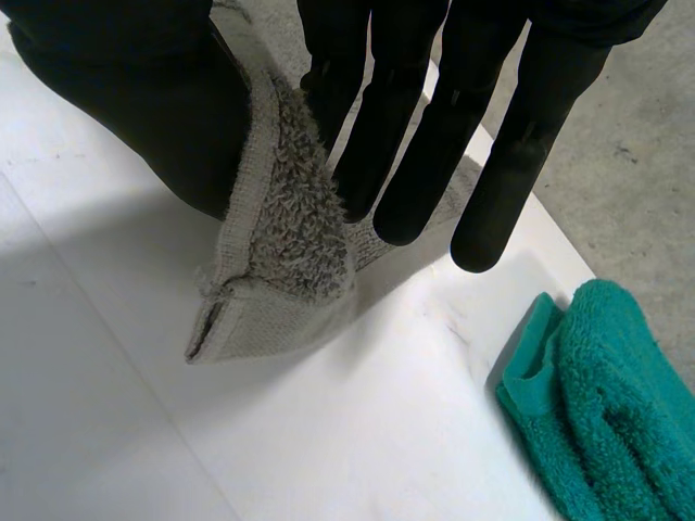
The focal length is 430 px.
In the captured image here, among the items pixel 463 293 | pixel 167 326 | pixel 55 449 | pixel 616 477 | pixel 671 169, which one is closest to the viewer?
pixel 55 449

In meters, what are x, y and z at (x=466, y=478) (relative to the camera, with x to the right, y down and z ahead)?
(0.053, 0.095, 0.182)

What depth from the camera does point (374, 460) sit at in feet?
0.52

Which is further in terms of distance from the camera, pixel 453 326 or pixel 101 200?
pixel 453 326

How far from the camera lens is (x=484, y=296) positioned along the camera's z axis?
27.9 centimetres

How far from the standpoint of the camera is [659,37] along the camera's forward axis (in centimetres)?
43.4

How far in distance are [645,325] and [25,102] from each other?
1.303 feet

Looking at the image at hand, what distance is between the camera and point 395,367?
0.19 metres

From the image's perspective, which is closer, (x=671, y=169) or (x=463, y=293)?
(x=463, y=293)

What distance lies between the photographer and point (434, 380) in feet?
0.66

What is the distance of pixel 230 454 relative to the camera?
12.7 centimetres

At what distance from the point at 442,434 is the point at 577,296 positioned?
171 mm

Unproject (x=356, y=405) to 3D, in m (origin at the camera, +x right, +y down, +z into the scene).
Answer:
(0.005, 0.057, 0.164)

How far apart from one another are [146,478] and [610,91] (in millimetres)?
557

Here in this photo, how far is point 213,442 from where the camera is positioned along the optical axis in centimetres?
12.5

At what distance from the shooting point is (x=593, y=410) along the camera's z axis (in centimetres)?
18.4

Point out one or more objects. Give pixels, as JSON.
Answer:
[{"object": "grey towel", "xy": [288, 239]}]

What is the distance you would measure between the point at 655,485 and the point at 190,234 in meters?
0.21
